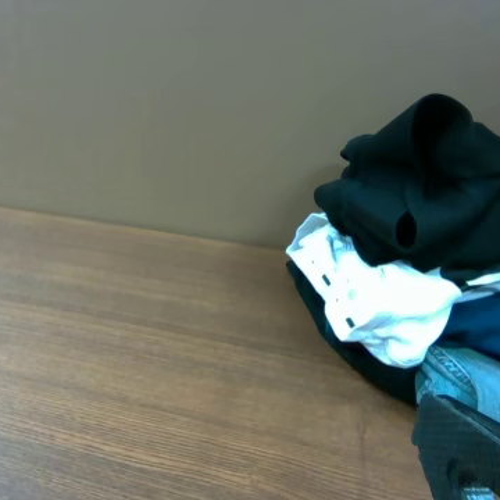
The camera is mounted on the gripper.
Should the hand be moved left or right to match up with the white garment at pixel (x=368, y=290)?
=> right
How far ahead along the tool axis is the white garment at pixel (x=368, y=290) from the TCP? I need it in inches. Just the number.
=> 10
